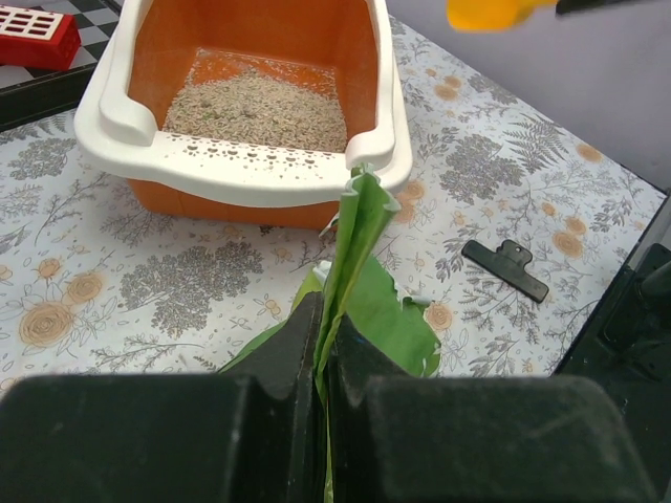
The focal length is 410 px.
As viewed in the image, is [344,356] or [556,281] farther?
[556,281]

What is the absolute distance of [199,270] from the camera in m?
0.39

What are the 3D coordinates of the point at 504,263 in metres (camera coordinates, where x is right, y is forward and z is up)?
(0.198, 0.458, -0.009)

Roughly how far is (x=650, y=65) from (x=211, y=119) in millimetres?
620

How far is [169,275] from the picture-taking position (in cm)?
38.5

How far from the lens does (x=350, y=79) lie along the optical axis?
1.800ft

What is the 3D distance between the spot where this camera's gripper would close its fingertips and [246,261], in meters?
0.27

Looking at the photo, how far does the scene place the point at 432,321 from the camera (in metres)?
0.41

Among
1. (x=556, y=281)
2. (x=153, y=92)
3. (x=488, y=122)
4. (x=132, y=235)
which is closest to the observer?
(x=132, y=235)

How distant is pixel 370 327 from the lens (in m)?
0.18

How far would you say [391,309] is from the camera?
19.6cm

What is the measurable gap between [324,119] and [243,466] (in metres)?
0.53

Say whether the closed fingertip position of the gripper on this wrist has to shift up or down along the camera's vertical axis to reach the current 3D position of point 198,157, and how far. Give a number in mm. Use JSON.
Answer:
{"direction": "up", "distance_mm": 95}

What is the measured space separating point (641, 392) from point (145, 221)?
0.53m

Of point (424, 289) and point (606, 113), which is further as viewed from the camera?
point (606, 113)

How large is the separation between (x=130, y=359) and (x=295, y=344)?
29.3 centimetres

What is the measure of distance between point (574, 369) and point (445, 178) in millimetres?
265

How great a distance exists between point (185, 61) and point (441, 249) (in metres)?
0.42

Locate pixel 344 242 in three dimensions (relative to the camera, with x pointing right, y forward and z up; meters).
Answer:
(0.004, 0.102, 0.003)

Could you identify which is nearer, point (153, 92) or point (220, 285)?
point (220, 285)

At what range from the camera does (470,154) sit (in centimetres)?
57.2

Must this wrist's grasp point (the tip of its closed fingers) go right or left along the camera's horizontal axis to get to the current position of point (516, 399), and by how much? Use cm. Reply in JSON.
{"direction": "right", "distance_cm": 1.6}

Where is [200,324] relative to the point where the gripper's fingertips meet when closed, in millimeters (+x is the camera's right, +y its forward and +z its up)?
(-111, 214, -43)

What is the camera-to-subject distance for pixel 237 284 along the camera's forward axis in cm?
39.2

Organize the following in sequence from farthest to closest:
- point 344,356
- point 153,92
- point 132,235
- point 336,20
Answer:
point 336,20 > point 153,92 > point 132,235 > point 344,356

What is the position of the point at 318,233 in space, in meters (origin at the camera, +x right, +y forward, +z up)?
(-0.010, 0.445, 0.024)

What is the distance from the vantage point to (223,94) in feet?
1.70
